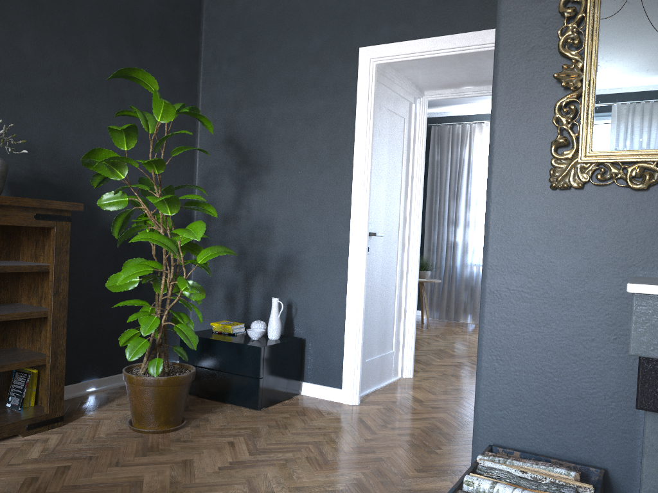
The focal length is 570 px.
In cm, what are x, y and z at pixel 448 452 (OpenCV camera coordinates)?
(61, 100, 288)

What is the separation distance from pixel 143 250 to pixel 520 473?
2.95m

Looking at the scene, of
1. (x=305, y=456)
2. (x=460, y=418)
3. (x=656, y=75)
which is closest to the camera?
(x=656, y=75)

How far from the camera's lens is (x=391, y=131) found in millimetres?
4080

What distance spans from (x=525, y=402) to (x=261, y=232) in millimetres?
2417

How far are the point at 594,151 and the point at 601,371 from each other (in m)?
0.75

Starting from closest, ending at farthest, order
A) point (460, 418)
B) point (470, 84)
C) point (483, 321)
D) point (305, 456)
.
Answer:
1. point (483, 321)
2. point (305, 456)
3. point (460, 418)
4. point (470, 84)

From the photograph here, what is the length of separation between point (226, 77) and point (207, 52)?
0.28 metres

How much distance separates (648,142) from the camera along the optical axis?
6.06ft

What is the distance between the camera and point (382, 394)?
155 inches

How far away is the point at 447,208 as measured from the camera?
807 cm

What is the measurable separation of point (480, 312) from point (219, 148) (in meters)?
2.71

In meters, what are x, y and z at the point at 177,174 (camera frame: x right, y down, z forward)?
(-1.11, -0.60, 4.17)

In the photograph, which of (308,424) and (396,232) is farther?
(396,232)

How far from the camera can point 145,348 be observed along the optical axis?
112 inches

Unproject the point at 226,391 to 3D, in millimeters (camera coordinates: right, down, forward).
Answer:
(-632, 841, 3512)

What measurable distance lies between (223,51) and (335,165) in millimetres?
1314

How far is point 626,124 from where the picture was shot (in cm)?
188

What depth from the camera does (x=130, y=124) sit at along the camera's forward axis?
119 inches

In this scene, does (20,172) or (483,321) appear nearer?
(483,321)

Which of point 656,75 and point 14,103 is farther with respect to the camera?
point 14,103

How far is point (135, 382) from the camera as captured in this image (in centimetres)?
289

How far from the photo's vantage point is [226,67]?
13.8ft
